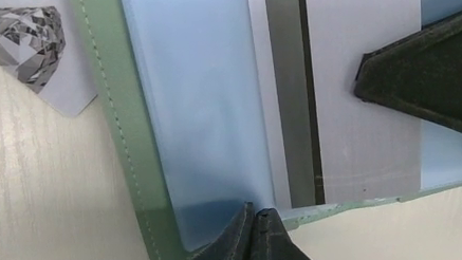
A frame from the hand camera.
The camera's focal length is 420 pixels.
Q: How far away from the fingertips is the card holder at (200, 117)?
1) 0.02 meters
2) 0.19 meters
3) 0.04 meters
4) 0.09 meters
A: 3
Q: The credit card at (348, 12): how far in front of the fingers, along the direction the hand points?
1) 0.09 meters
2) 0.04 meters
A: 2
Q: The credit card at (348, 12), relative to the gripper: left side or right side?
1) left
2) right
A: 2
